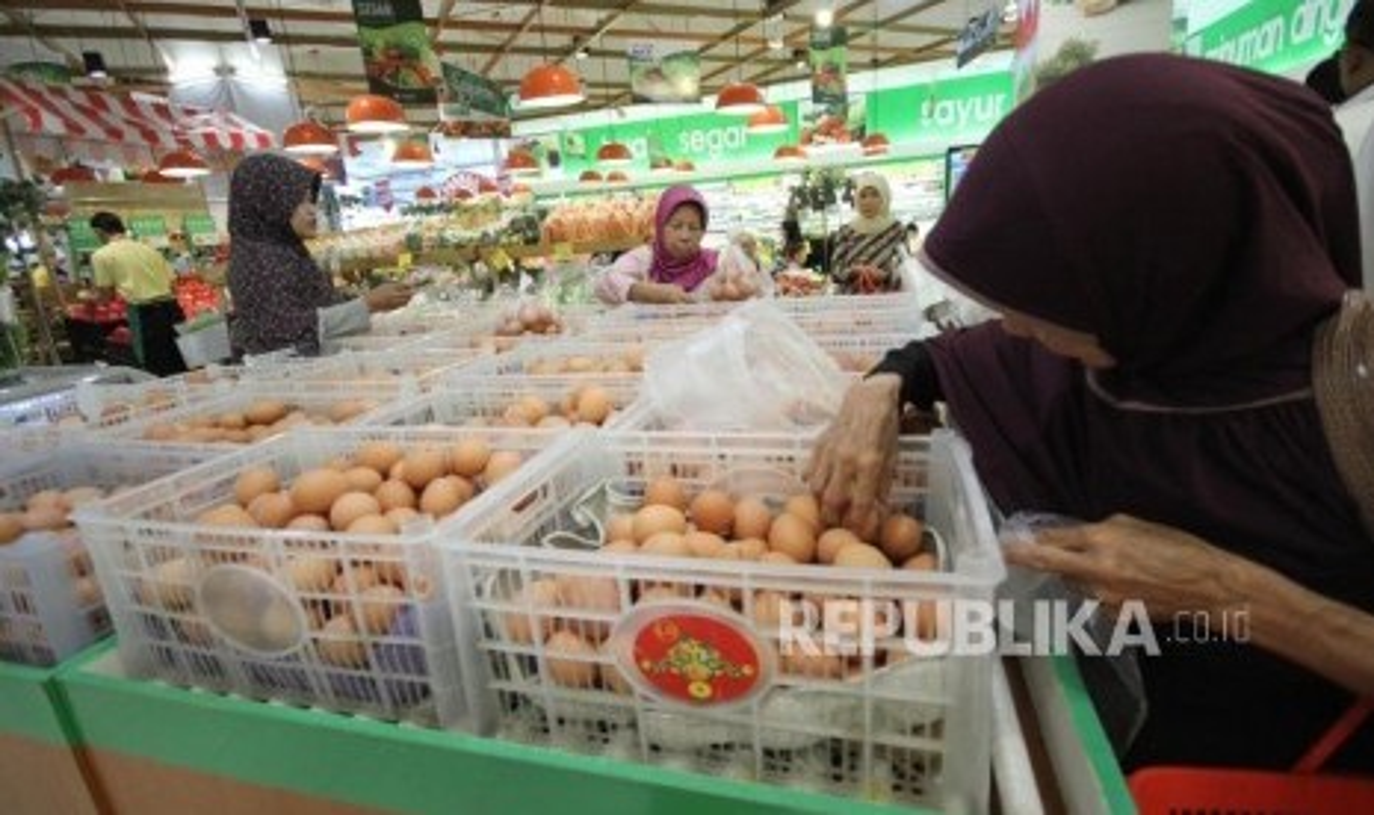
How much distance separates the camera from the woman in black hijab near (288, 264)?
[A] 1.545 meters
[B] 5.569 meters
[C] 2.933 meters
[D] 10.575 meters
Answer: [C]
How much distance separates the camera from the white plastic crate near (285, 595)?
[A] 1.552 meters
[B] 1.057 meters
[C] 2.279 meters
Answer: [B]
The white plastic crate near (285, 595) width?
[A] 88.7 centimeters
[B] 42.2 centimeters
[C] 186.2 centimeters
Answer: [B]
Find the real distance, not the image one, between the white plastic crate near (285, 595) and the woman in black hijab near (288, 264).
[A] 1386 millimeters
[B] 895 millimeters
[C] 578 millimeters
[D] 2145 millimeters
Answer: [D]
